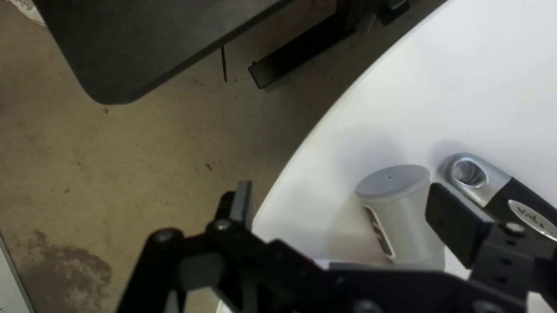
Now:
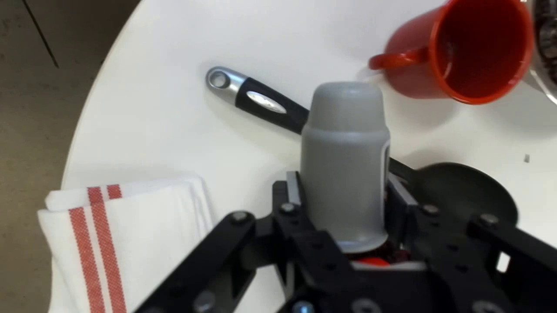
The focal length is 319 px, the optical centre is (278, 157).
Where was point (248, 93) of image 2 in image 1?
[510, 201]
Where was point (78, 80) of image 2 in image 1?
[224, 80]
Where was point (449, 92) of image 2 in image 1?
out of view
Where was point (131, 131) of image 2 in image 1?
[328, 204]
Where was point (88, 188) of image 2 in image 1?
hidden
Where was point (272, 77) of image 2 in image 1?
[535, 175]
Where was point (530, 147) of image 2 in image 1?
out of view
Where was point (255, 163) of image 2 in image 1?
hidden
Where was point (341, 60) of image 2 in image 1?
out of view
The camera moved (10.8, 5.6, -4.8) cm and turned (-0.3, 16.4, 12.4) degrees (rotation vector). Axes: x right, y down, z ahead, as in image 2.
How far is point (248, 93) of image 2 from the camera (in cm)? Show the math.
Match in image 1: (510, 201)
Lens distortion: small
Corrected for the turn = (510, 201) rotated by (0.3, -16.4, -12.4) degrees = (395, 159)
Parallax in x = 395 - 248 = 147 px
Pixels from centre = 395 - 278 = 117 px
Depth = (focal length × move right - pixels from centre × move ahead) / parallax = (319 × 10.8 - 117 × (-4.8)) / 147 = (3445.2 - (-561.6)) / 147 = 4006.8 / 147 = 27.3 cm
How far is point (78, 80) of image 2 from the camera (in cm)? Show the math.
Match in image 1: (224, 80)
Lens distortion: small
Corrected for the turn = (224, 80) rotated by (0.3, -16.4, -12.4) degrees = (105, 95)
Parallax in x = 105 - 78 = 27 px
Pixels from centre = 105 - 278 = -173 px
Depth = (focal length × move right - pixels from centre × move ahead) / parallax = (319 × 10.8 - (-173) × (-4.8)) / 27 = (3445.2 - 830.4) / 27 = 2614.8 / 27 = 96.8 cm
